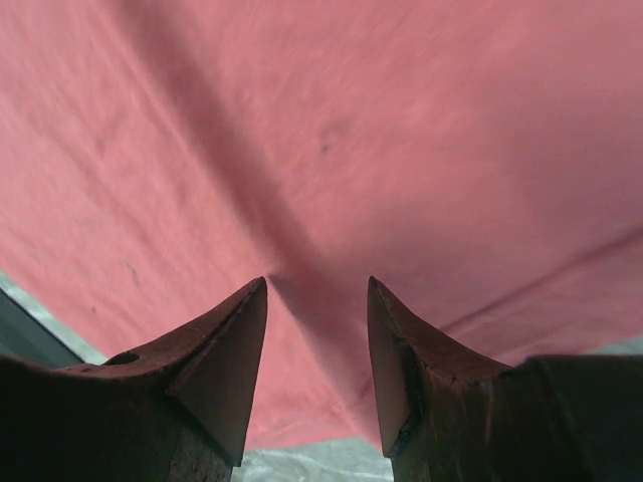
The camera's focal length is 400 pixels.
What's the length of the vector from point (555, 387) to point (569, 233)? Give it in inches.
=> Approx. 4.2 in
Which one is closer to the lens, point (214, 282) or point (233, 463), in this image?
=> Point (233, 463)
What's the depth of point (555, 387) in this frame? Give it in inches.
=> Approx. 1.3 in
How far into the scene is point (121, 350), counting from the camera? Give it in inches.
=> Approx. 10.5 in
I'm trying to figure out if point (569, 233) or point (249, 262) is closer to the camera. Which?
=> Point (569, 233)
